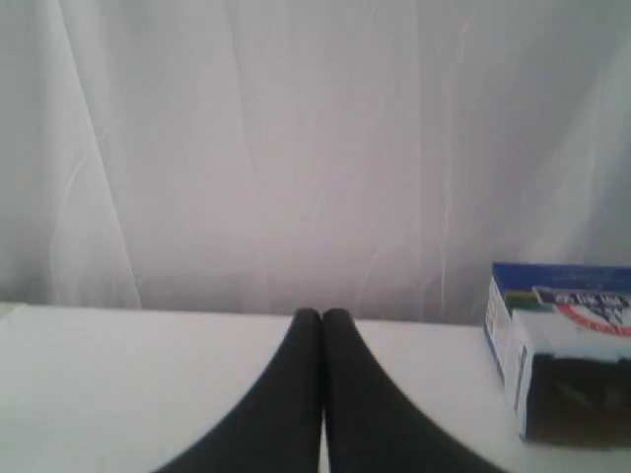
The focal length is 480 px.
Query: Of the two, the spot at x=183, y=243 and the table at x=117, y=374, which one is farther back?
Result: It's the spot at x=183, y=243.
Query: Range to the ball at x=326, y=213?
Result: I can't spot any ball.
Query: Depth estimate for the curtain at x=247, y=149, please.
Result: 29.2 inches, roughly.
